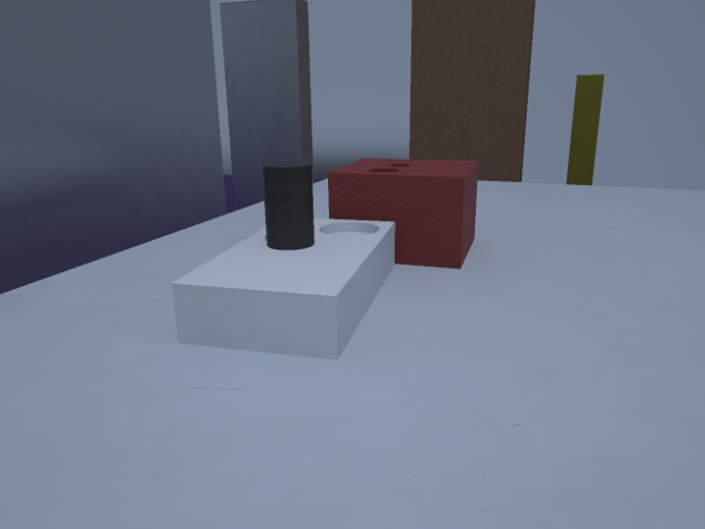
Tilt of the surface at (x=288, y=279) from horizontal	0°
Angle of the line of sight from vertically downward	73°
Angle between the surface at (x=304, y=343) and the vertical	0°
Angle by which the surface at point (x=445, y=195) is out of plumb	0°
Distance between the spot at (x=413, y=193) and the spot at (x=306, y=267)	15 centimetres
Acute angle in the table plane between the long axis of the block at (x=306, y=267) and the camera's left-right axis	76°
